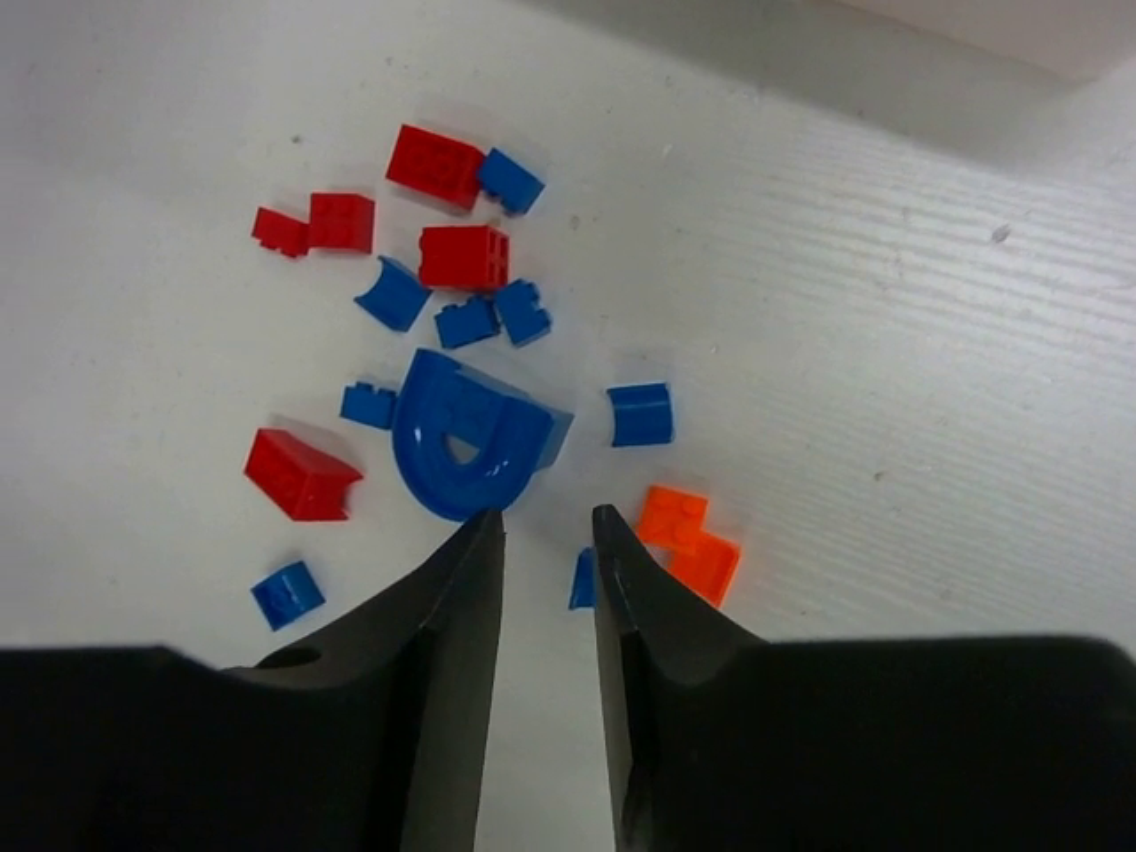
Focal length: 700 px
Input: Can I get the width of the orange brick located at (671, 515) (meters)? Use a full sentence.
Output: The real width of the orange brick located at (671, 515) is roughly 0.015 m.
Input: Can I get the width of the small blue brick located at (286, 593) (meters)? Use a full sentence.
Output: The real width of the small blue brick located at (286, 593) is roughly 0.018 m.
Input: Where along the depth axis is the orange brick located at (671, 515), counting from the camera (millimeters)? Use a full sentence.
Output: The orange brick located at (671, 515) appears at a camera distance of 185 mm.
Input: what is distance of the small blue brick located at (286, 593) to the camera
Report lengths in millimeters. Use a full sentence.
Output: The small blue brick located at (286, 593) has a depth from the camera of 217 mm.
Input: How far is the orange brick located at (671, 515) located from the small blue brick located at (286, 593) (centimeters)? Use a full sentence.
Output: Going straight from the orange brick located at (671, 515) to the small blue brick located at (286, 593) covers 12.3 cm.
